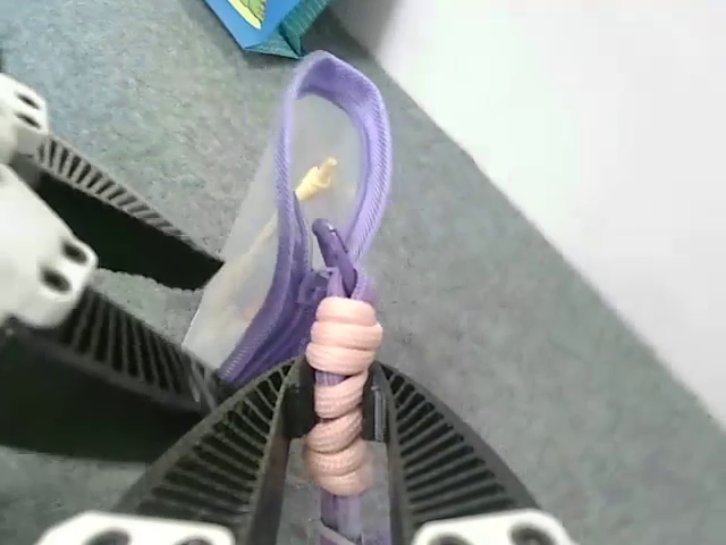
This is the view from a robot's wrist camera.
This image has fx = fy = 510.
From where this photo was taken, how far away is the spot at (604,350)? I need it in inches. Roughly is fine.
18
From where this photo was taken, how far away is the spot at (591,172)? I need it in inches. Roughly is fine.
19
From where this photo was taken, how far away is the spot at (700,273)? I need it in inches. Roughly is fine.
17
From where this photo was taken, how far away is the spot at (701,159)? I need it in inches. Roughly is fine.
16
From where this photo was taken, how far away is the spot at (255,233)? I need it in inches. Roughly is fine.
16
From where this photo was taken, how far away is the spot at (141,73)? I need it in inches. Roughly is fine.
19
